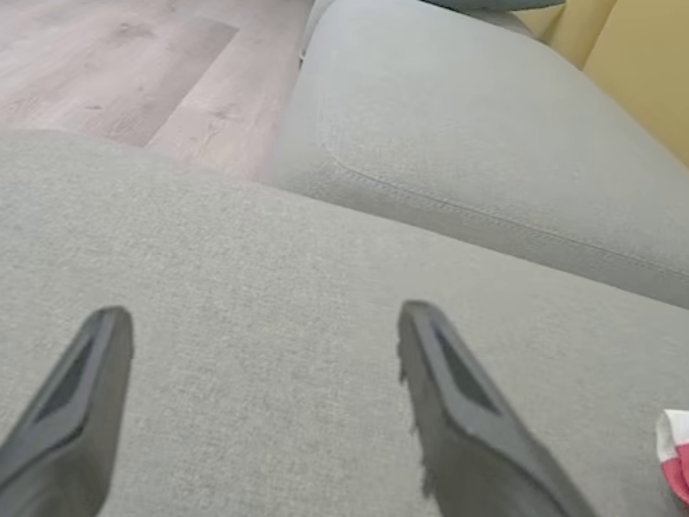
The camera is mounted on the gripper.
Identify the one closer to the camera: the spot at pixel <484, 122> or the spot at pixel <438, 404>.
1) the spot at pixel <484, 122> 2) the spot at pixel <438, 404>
2
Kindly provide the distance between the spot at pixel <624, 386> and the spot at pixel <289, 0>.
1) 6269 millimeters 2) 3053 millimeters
2
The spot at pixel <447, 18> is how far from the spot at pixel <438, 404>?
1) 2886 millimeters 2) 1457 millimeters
2
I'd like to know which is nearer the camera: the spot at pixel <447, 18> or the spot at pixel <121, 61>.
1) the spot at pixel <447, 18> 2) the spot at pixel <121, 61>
1
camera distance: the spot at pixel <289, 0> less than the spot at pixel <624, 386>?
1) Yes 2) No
2
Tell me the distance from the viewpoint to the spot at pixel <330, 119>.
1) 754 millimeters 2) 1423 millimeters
1
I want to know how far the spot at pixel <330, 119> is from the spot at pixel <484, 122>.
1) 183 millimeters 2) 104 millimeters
1
